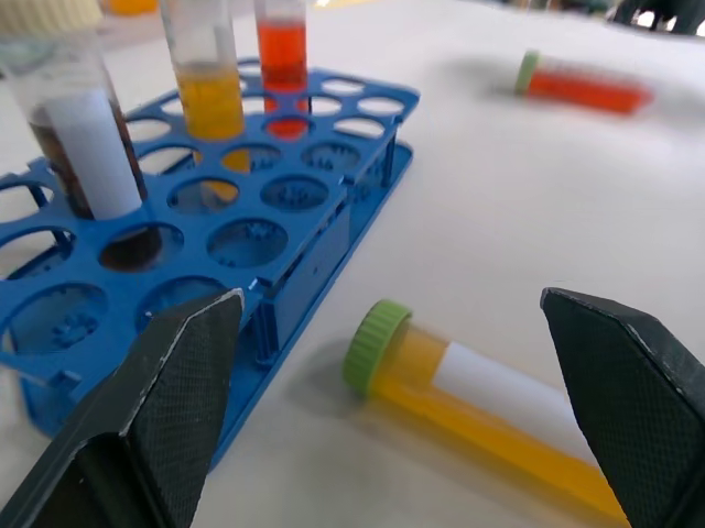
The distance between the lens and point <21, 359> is 119 millimetres.
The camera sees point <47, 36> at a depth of 124 millimetres.
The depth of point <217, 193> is 200 millimetres.
